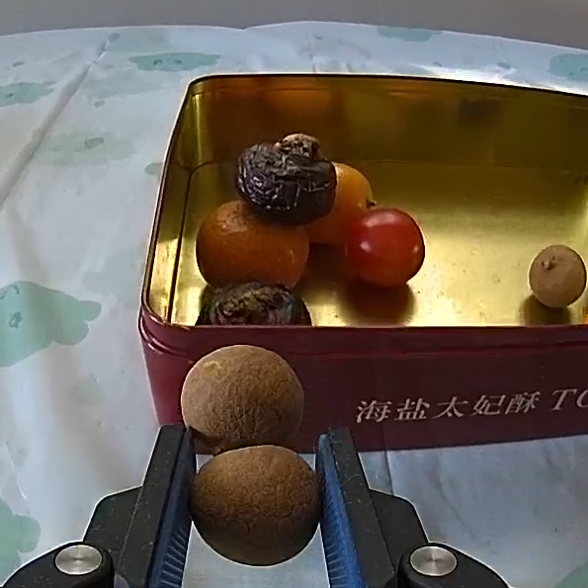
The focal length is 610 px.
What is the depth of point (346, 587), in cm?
8.0
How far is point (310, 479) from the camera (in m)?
0.109
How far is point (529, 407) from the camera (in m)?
0.167
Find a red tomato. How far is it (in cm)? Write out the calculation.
Location: (383, 247)
Endpoints: (344, 247), (424, 247)
Span in pixels = 424 - 344 = 80 px
Actual span ≈ 3.1 cm
Distance from the camera = focal length × actual span / span in pixels = 610 × 3.1 / 80 = 23.6 cm
